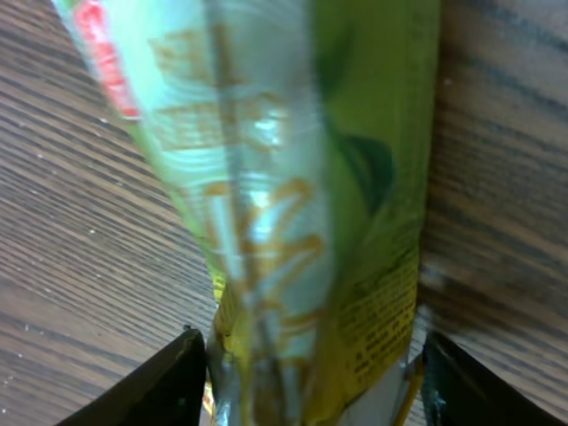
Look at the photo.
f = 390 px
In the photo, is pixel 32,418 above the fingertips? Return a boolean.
false
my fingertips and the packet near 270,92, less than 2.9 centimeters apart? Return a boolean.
false
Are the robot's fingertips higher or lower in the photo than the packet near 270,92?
lower
